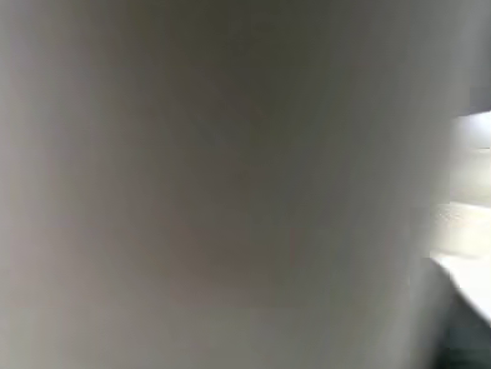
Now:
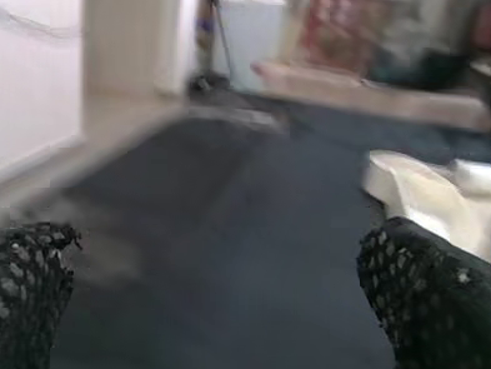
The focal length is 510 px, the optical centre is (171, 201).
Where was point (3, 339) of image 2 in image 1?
on the gripper
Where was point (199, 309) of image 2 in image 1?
out of view
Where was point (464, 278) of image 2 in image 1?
on the gripper
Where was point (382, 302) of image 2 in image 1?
on the gripper
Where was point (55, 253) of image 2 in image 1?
on the gripper
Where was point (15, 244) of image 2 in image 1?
on the gripper
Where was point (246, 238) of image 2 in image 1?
out of view
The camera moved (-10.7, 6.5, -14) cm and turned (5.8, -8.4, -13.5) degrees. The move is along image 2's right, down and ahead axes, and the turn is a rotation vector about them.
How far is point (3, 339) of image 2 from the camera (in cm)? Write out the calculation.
Match in image 1: it moves with the camera, so can't triangulate
Estimated depth: about 6.6 cm
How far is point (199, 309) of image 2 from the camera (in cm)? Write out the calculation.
Match in image 1: out of view, so can't triangulate
Estimated depth: about 29.4 cm
